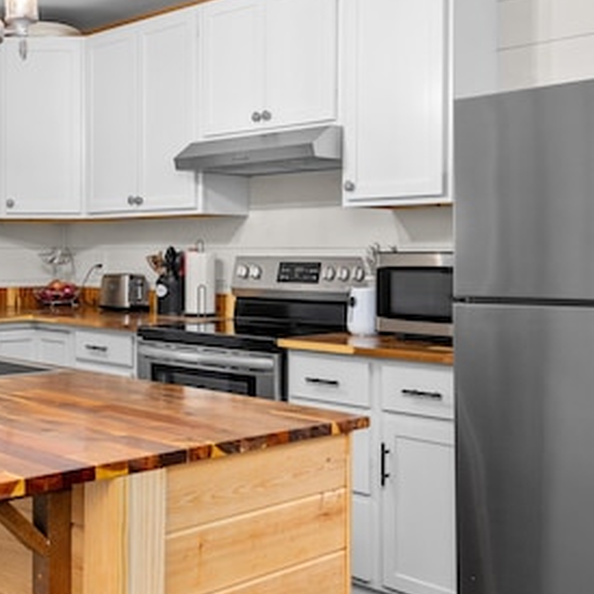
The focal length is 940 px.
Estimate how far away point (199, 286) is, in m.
4.49
